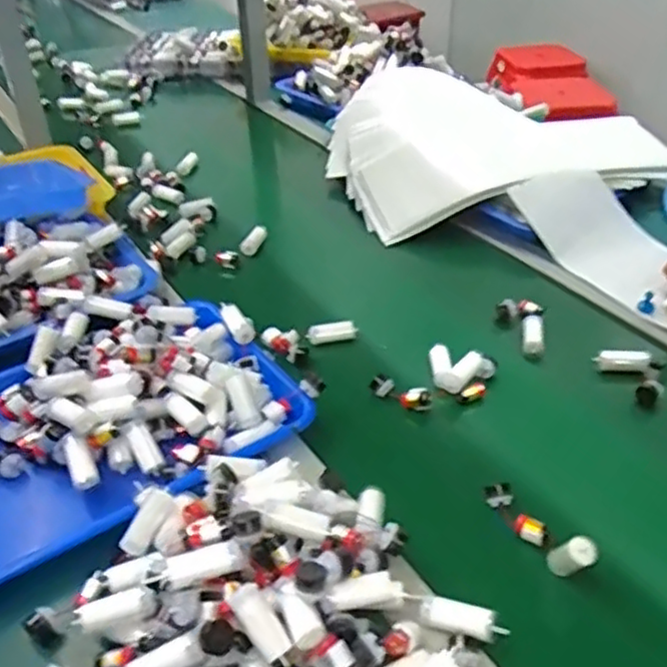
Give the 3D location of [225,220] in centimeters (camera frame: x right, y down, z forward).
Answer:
(-25.6, -26.8, 164.1)

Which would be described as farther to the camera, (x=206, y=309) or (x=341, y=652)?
(x=206, y=309)

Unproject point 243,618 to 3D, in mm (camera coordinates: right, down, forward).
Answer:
(-56, 178, 432)

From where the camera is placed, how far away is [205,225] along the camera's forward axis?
1025 mm

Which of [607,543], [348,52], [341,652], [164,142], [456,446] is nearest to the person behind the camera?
[341,652]

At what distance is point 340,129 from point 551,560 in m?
0.852

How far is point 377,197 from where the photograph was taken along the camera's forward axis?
100.7 cm

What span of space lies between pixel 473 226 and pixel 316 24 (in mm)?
849

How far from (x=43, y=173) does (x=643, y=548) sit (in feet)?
3.363

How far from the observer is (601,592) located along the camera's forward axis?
58.3 centimetres

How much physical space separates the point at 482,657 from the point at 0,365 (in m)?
0.556

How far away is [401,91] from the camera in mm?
1238

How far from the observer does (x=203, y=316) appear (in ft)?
2.576

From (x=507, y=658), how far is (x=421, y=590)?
4.89 inches

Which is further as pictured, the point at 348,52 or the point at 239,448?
the point at 348,52

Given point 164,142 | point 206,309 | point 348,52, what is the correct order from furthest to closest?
point 164,142
point 348,52
point 206,309

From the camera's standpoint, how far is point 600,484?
649 millimetres

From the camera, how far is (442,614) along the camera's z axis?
0.489m

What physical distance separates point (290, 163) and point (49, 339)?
929 mm

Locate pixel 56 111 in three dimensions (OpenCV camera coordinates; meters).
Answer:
(-0.607, -0.486, 1.512)

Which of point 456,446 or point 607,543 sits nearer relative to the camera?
point 607,543

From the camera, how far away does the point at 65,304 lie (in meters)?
0.782

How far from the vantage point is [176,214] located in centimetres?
105.4
